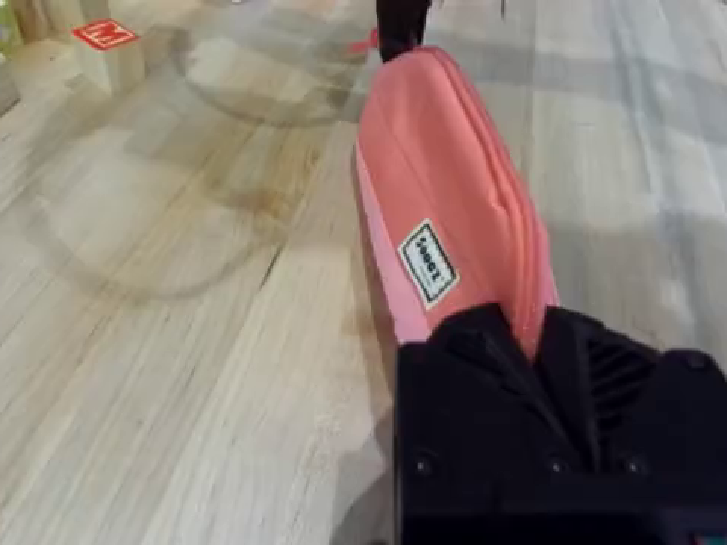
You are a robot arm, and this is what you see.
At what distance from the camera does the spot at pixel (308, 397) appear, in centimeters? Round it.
25

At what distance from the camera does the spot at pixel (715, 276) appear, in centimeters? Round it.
34

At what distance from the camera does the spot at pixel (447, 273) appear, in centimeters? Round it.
21

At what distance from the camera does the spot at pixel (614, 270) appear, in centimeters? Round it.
33

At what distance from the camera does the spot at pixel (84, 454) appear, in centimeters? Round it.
22

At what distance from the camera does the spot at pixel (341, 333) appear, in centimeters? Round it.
27

